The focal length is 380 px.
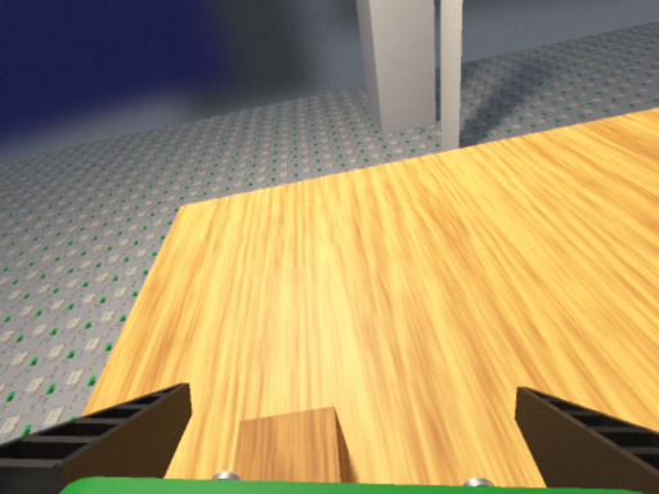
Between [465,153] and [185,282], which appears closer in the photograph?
[185,282]

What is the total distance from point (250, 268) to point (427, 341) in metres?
0.208

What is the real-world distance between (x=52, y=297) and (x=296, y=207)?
2123 mm

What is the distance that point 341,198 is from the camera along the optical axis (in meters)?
0.497

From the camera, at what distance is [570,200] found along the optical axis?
0.405 m

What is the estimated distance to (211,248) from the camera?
1.497ft

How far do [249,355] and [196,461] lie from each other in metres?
0.085

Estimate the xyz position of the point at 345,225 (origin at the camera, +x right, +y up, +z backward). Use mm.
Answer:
(19, 25, -444)

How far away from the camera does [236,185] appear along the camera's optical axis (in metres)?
2.741

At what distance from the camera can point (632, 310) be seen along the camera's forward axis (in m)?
0.282

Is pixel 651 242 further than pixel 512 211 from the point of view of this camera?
No

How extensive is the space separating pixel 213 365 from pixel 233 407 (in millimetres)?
47

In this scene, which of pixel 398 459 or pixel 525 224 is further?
pixel 525 224

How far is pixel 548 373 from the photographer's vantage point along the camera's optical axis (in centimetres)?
25.4

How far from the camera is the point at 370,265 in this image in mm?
378

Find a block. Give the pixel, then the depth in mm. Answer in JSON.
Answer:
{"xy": [294, 448], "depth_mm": 191}

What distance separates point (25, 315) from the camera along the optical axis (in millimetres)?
1931

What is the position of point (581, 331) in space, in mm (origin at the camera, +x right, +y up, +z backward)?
(185, -62, -276)
